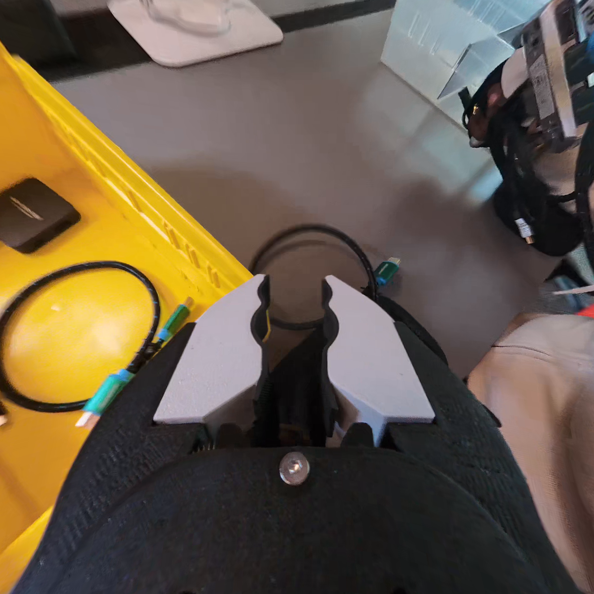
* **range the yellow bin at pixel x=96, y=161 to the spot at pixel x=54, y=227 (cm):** 8.9
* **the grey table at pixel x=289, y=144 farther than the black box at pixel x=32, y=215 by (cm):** 10.9
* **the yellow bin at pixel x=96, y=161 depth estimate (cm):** 19.2
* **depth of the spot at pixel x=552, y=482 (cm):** 21.1
